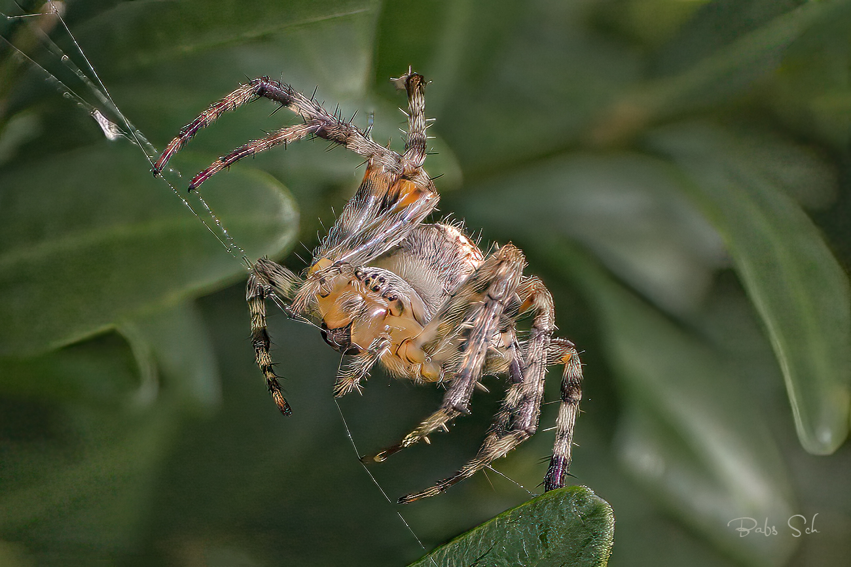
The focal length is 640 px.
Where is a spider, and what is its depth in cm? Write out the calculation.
Location: (408, 289)
Endpoints: (228, 95), (569, 462)
Span in pixels = √((569 − 228)² + (462 − 95)²) = 501 px
Actual span ≈ 2.4 cm
Depth = focal length × actual span ÷ span in pixels = 640 × 2.4 ÷ 501 = 3.1 cm
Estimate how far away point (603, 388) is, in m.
0.037
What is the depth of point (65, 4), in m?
0.032
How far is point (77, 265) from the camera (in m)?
0.029
